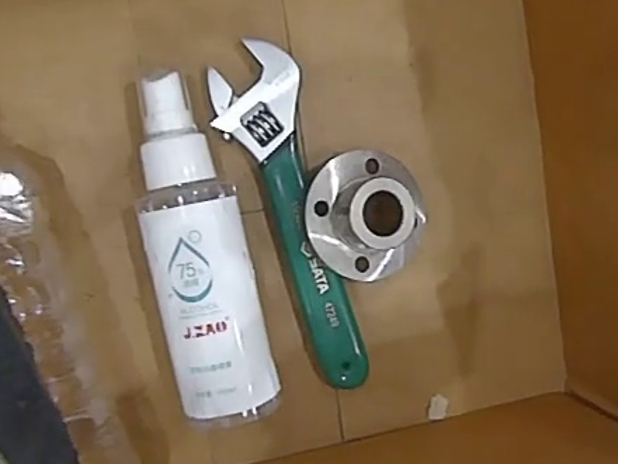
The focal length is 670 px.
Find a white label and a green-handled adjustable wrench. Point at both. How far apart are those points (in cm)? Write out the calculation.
White label: pixel (200, 263), depth ≈ 26.0 cm
Green-handled adjustable wrench: pixel (256, 118), depth ≈ 28.0 cm
Offset in the image plane ≈ 6.3 cm
Depth offset = 28.0 − 26.0 = 2.0 cm
Straight-line distance = √(offset in the image plane² + depth offset²) = √(6.3² + 2.0²) = 6.6 cm
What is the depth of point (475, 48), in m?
0.304
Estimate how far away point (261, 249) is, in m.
0.293
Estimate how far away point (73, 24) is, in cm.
26.7
